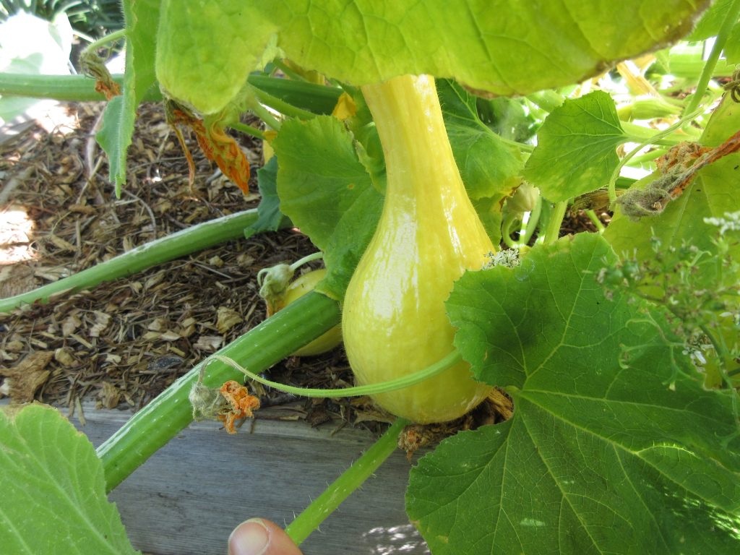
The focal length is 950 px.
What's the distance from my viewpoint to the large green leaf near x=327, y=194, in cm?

59.3 centimeters

